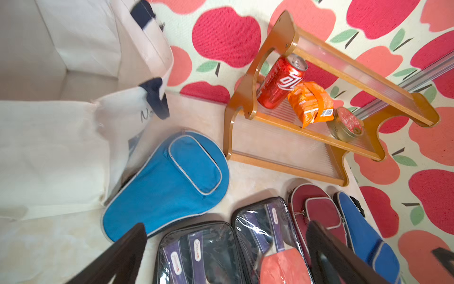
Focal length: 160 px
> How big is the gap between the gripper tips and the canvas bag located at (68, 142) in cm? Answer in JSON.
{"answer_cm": 18.5}
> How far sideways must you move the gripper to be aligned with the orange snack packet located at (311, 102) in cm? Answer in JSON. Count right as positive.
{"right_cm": 22.2}
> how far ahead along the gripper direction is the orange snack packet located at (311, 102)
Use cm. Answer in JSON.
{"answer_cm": 33.8}
